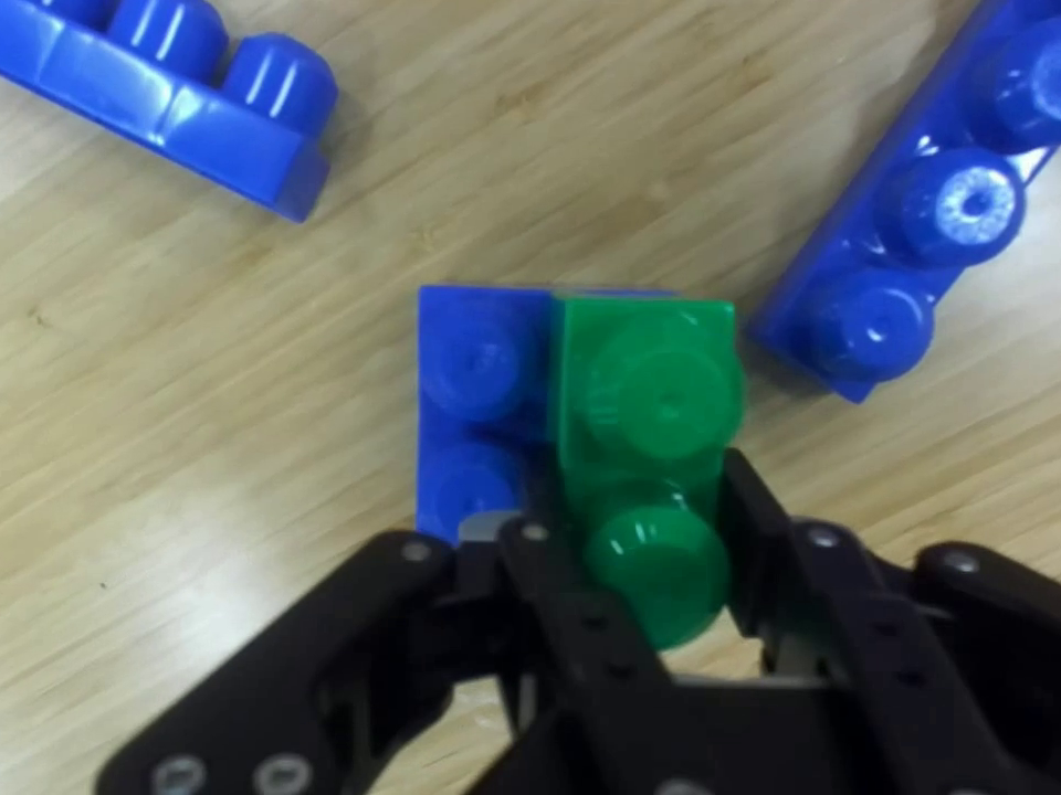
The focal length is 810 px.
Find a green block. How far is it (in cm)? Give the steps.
Position in the image: (649, 373)
Edges: (560, 470), (719, 474)
Size in the image = sqrt((719 - 560)**2 + (474 - 470)**2) = 159 px
Actual size ~ 2.9 cm
Depth = focal length * actual size / size in the image = 810 * 2.9 / 159 = 14.8 cm
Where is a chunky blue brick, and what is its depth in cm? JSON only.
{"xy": [1021, 89], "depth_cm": 17.2}
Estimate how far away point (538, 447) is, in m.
0.186
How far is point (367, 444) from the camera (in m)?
0.236
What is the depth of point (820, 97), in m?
0.211
